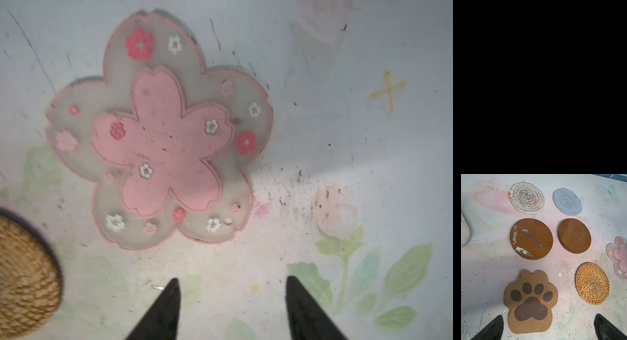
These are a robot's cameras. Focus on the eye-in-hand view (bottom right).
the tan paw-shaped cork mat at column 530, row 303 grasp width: 114 mm
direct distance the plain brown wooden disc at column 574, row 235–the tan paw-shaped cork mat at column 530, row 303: 212 mm
